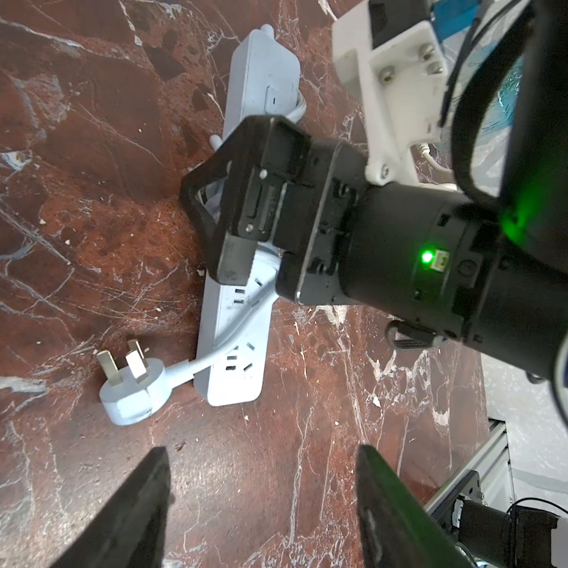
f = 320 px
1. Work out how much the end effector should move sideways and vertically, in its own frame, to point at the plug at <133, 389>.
left 2.9 inches / down 1.7 inches
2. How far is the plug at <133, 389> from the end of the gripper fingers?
approximately 4.4 inches
